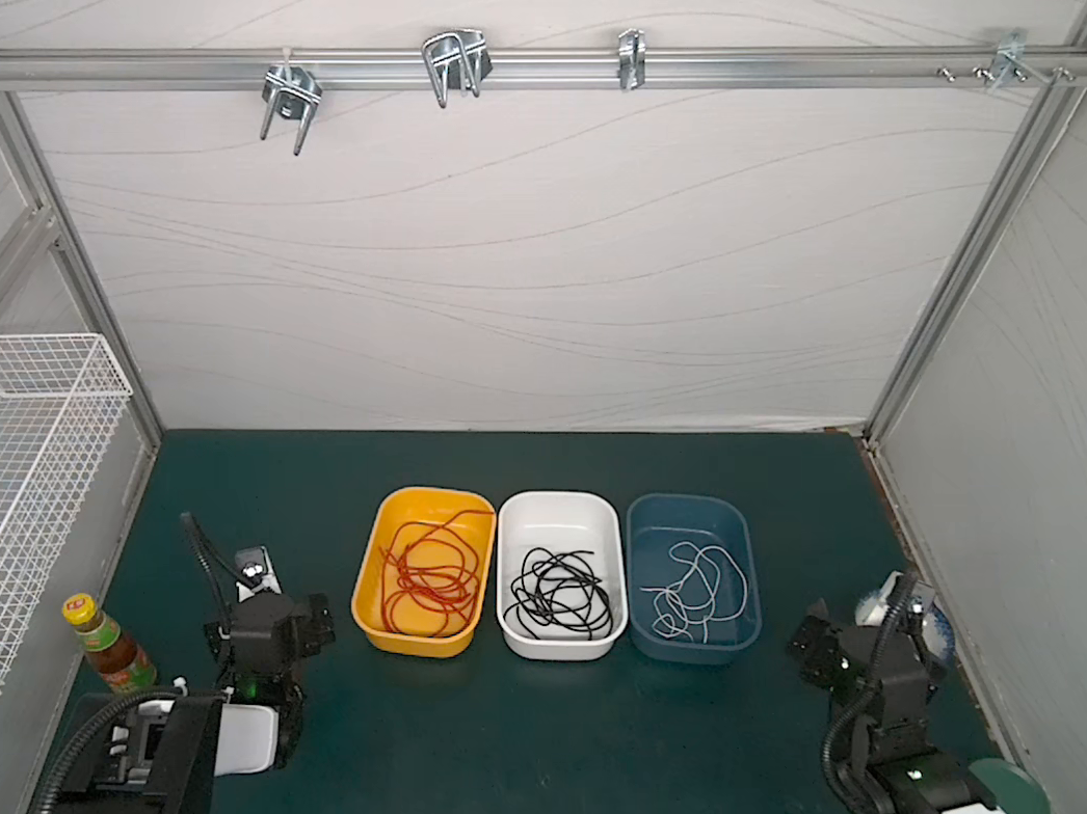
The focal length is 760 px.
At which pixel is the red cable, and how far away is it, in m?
(433, 577), 1.056 m
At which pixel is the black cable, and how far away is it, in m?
(554, 589), 1.024 m
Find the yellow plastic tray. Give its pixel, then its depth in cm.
(421, 574), 101.6 cm
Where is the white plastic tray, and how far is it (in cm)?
(562, 554), 106.8 cm
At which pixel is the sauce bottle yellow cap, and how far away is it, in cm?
(114, 657), 85.6 cm
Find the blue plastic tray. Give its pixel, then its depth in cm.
(694, 570), 104.3 cm
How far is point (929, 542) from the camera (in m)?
1.164
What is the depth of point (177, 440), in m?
1.243
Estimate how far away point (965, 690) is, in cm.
95.7
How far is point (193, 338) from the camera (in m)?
1.122
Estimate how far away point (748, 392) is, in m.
1.222
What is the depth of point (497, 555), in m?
1.000
